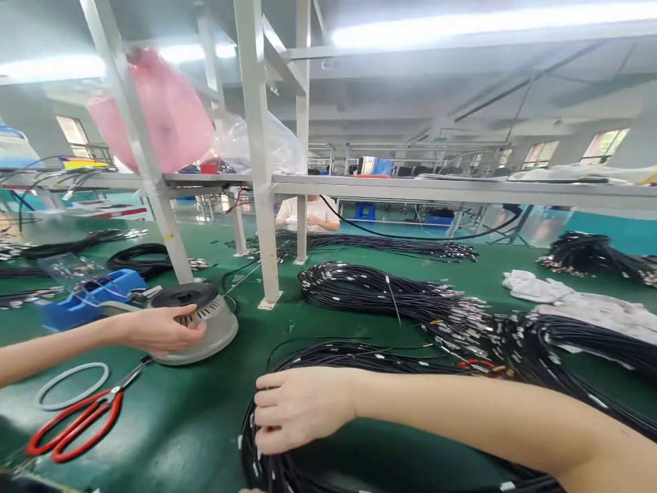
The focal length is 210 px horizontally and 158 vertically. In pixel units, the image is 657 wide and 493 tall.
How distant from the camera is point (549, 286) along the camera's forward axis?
0.71 meters

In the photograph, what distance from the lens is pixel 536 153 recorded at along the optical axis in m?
7.69

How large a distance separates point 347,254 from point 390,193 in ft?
1.58

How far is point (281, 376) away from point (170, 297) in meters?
0.30

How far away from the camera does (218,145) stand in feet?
2.06

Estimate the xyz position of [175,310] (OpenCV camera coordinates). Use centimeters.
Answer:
(-24.5, 13.6, 33.3)

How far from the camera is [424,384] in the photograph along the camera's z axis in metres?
0.22

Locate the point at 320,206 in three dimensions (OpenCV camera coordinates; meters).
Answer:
(-0.061, -0.377, 1.512)

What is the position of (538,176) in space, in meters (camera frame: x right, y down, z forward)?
(0.417, -0.186, 0.447)

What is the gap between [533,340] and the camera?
426mm

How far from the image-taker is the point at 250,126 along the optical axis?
1.228ft

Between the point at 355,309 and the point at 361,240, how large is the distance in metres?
0.64

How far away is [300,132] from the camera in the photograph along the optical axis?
62.1 cm

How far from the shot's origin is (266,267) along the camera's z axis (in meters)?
0.53

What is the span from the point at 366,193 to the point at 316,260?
460 millimetres

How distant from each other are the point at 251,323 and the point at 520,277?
0.88 meters

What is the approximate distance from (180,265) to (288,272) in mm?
331

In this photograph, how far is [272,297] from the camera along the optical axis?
0.58 meters
